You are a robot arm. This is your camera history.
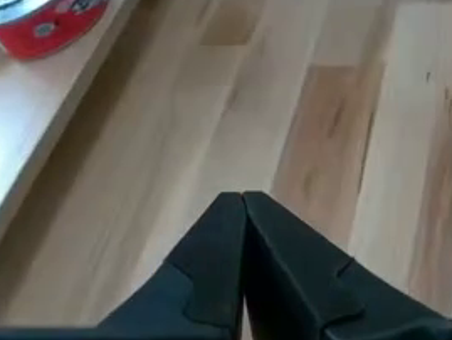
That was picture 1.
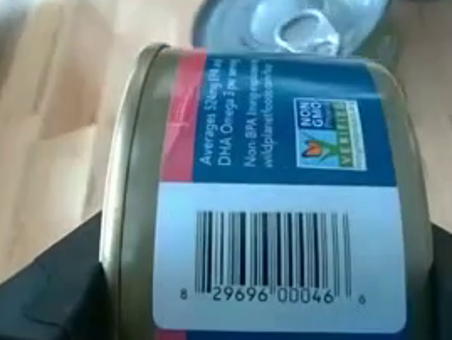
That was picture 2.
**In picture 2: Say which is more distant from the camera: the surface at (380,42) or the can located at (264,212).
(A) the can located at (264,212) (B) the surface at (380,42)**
(B) the surface at (380,42)

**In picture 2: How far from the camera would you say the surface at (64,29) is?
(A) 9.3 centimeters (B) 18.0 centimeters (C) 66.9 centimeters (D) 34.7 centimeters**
(D) 34.7 centimeters

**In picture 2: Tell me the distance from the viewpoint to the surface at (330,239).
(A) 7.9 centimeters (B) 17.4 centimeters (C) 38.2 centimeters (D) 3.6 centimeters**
(A) 7.9 centimeters

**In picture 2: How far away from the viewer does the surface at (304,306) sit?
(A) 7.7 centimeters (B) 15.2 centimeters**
(A) 7.7 centimeters

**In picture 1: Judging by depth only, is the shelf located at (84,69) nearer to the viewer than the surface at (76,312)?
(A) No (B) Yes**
(A) No

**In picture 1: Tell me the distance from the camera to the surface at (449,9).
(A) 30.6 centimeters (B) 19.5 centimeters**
(A) 30.6 centimeters

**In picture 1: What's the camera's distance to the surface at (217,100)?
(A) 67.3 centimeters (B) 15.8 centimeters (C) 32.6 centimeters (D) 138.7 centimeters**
(C) 32.6 centimeters

